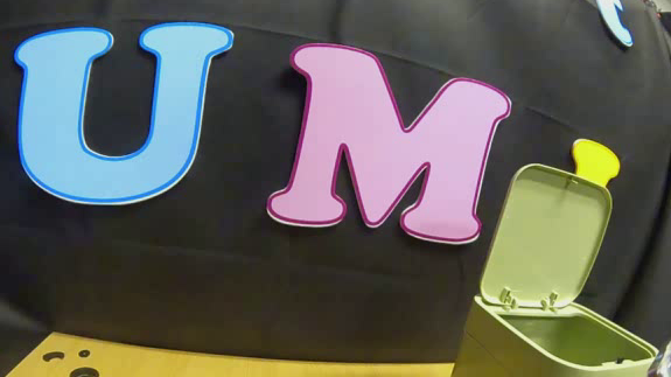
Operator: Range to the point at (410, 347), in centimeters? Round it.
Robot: 62 cm
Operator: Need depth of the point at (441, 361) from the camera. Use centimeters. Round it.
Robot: 64 cm
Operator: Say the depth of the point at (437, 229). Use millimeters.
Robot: 572 mm
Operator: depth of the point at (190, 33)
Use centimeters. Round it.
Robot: 46 cm
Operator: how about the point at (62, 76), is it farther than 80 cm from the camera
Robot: nope
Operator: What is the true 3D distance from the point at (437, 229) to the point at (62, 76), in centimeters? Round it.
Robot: 62 cm
